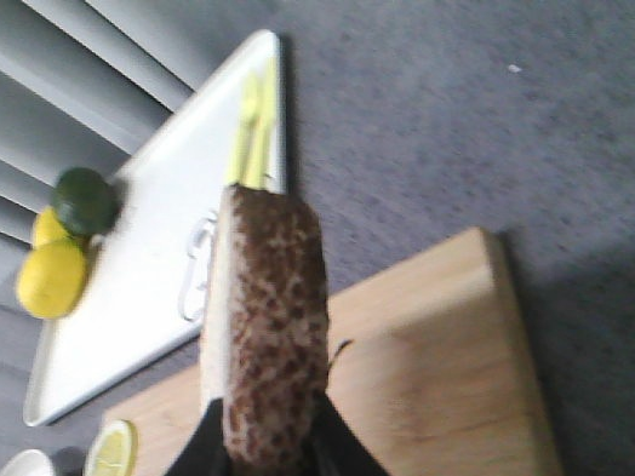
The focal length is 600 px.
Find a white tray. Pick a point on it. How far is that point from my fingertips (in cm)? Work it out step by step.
Where the fingertips would meet: at (277, 440), depth: about 11.7 cm
White tray: at (127, 321), depth: about 52.0 cm
Ahead = object depth - fingertip depth = 52.0 - 11.7 = 40.3 cm
Right of the fingertips: about -12.0 cm
Down from the fingertips: about 0.7 cm
Distance = sqrt(ahead^2 + right^2 + down^2) = sqrt(40.3^2 + (-12.0)^2 + 0.7^2) = 42.1 cm
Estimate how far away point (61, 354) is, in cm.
60.3
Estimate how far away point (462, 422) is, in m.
0.224
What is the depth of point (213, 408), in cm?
10.5
